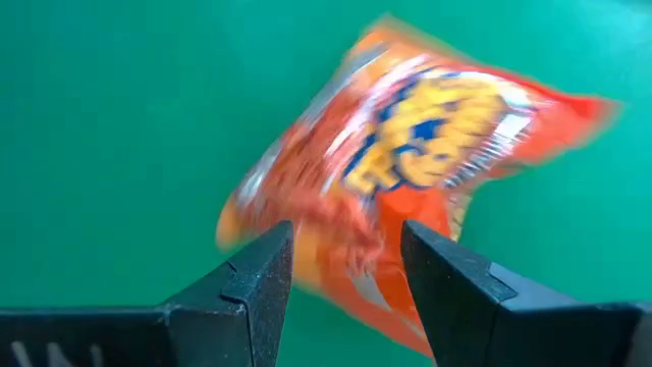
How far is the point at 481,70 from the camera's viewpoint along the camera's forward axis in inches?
5.74

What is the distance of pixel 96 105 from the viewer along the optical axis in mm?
228

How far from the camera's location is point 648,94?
0.179m

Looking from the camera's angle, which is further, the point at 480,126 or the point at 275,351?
the point at 480,126

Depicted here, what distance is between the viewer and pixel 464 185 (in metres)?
0.126

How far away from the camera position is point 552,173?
0.574 feet

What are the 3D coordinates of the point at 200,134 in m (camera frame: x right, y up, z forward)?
(-0.079, 0.031, 0.210)

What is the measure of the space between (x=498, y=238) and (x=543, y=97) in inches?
2.85

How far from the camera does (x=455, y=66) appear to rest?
0.149 meters

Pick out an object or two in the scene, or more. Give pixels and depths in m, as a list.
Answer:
- packet (408, 173): 0.133 m

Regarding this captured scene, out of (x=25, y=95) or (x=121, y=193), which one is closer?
(x=121, y=193)

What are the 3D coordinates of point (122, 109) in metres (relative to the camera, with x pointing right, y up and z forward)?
(-0.137, 0.050, 0.224)

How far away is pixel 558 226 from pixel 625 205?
34 mm

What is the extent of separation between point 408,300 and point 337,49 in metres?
0.160

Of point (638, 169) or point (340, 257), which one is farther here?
point (638, 169)

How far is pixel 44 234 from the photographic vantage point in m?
0.207

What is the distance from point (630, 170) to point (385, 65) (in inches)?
5.47

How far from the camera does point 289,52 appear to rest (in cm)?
21.7
